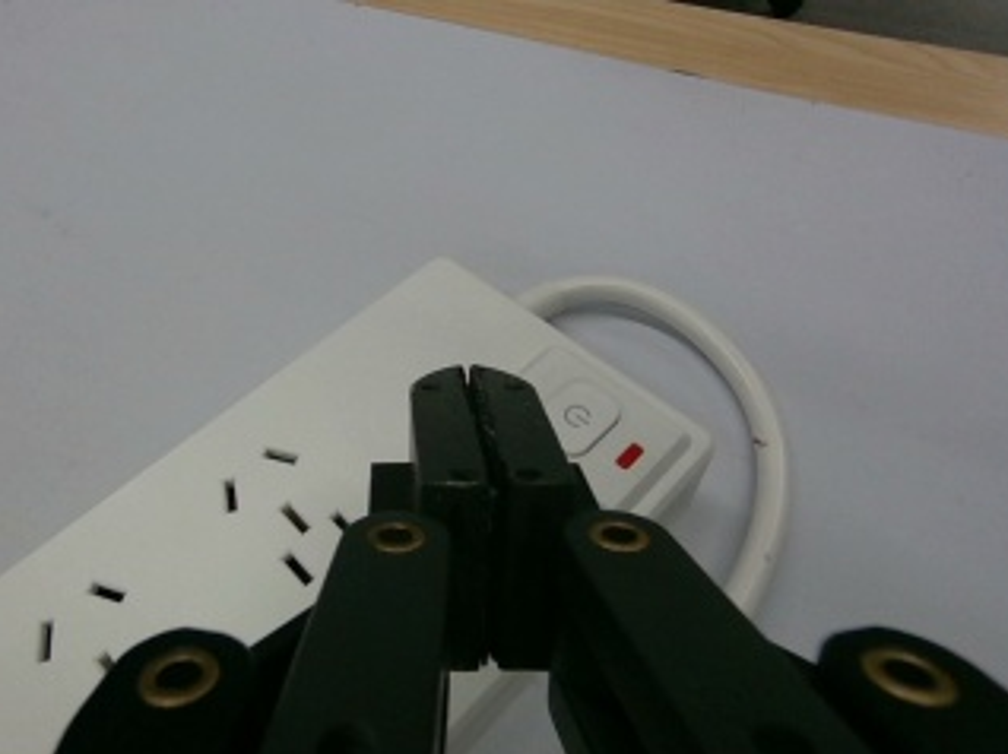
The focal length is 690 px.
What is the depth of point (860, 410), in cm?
17.3
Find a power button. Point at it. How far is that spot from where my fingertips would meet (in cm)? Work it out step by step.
Where the fingertips would meet: at (462, 419), depth ≈ 11.2 cm
Power button: at (584, 410), depth ≈ 15.0 cm
Forward = object depth - fingertip depth = 15.0 - 11.2 = 3.8 cm
Right of the fingertips ≈ 3.0 cm
Down from the fingertips ≈ 0.0 cm
Straight-line distance = √(forward² + right² + down²) = √(3.8² + 3.0² + 0.0²) = 4.8 cm
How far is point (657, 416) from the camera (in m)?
0.15
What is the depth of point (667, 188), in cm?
22.8
